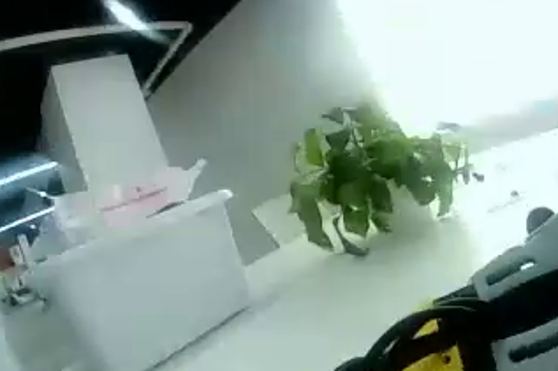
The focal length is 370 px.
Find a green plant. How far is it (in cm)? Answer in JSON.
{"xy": [352, 160], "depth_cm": 76.6}
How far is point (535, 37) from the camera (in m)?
1.519
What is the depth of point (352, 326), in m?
0.477
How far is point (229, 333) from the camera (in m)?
0.643
